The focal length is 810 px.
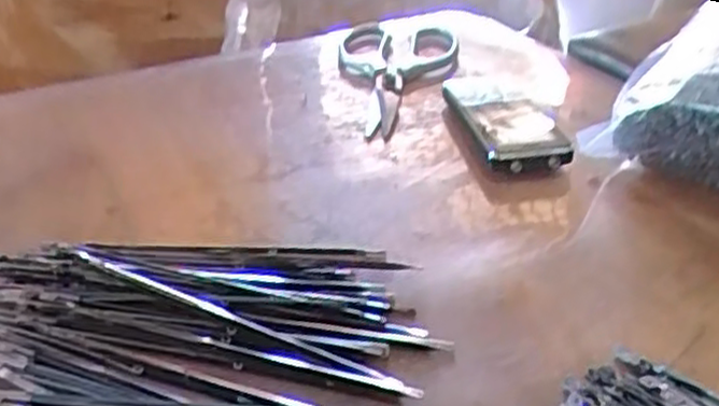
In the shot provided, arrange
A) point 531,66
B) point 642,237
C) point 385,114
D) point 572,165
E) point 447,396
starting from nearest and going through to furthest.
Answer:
point 447,396 < point 642,237 < point 572,165 < point 385,114 < point 531,66

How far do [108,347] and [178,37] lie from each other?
2.601 feet

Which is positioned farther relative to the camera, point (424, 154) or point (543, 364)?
point (424, 154)

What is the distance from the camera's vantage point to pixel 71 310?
0.378 m

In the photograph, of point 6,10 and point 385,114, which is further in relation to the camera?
point 6,10

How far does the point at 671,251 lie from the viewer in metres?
0.419

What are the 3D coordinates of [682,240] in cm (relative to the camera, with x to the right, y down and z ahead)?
(17.1, 2.0, 42.7)

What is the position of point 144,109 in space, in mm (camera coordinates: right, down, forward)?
(-158, -69, 601)

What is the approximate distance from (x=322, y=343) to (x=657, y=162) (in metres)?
0.253

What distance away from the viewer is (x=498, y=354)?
0.352 m

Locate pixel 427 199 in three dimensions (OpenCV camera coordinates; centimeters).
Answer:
(3.9, -0.2, 46.6)

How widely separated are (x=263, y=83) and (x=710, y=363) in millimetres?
409

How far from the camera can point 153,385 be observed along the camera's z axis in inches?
13.29

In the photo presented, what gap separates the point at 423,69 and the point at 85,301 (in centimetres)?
34.6

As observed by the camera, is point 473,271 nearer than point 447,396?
No

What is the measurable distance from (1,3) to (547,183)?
2.758ft

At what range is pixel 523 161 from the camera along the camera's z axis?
48.3 centimetres

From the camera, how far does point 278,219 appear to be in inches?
17.82

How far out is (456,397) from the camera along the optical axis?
0.329 m

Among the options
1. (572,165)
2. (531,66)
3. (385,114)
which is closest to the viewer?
(572,165)

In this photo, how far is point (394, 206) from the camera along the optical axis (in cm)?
46.2

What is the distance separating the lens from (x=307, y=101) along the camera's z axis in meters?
0.603

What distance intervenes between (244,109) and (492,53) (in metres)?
0.336
